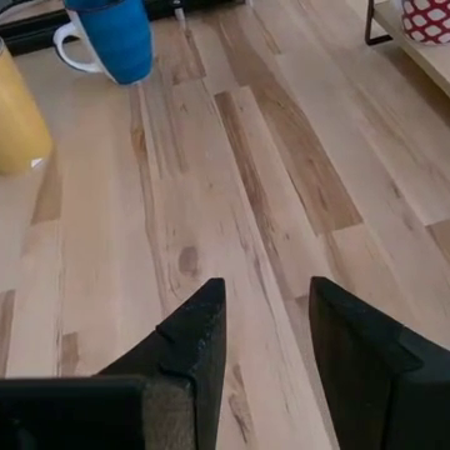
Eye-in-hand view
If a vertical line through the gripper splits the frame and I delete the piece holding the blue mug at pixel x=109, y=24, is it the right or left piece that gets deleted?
left
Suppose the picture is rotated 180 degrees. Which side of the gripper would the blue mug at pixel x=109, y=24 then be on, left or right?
right
